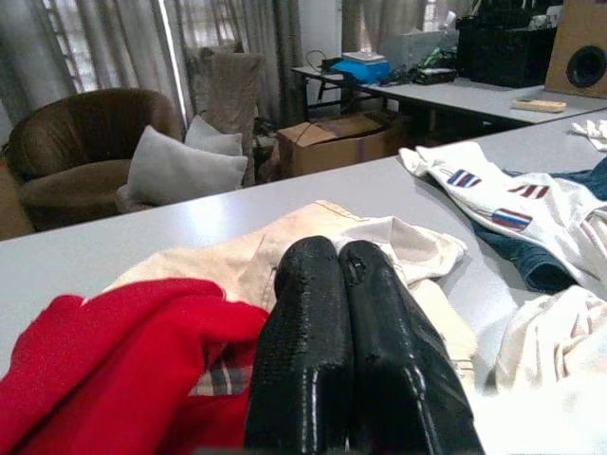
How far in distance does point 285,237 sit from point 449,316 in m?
0.181

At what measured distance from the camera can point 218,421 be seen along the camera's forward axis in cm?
22.5

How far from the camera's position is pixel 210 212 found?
61.3 centimetres

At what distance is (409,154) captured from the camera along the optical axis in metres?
0.768

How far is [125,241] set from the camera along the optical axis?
0.544 metres

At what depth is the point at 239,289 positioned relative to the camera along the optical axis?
1.215ft

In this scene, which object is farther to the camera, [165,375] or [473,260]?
[473,260]

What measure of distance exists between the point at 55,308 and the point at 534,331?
33.5 centimetres

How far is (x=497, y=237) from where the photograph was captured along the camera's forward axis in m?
0.475

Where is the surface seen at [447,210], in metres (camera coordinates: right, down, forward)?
(0.211, -0.024, 0.584)

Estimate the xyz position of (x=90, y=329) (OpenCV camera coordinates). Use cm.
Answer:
(-11.4, 5.4, 20.0)

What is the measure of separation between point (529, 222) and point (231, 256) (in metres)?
0.356

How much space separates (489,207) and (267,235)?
0.307 m

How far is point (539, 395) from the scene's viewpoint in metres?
0.250

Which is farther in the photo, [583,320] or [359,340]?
[583,320]

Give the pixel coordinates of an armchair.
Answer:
(85, 133)

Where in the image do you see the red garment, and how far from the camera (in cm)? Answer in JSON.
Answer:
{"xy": [105, 360], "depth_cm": 18.8}

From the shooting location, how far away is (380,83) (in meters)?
1.534

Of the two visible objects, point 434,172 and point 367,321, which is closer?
point 367,321
